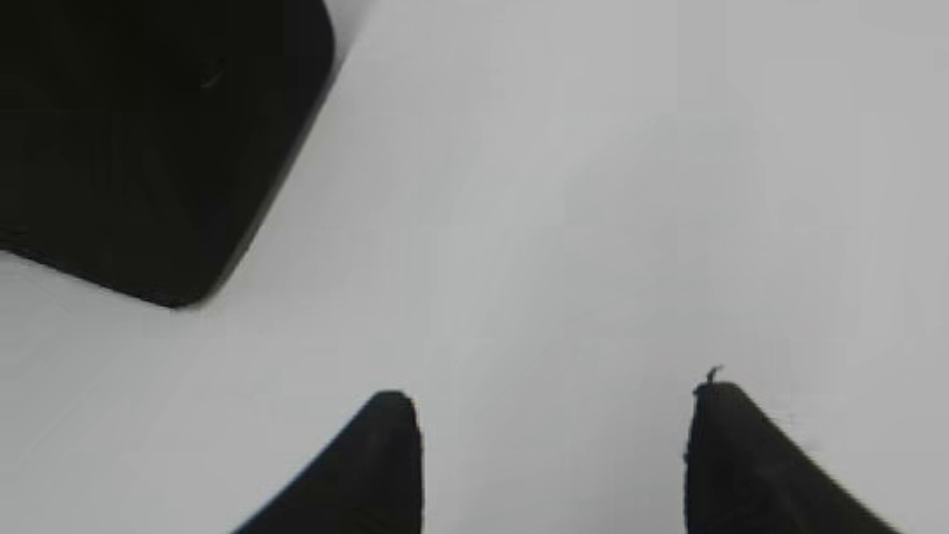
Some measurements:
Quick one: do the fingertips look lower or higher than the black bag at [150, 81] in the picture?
lower
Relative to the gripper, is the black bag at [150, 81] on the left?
yes
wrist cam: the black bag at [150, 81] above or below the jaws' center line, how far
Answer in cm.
up by 1.2
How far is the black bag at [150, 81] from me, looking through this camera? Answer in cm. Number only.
29.3
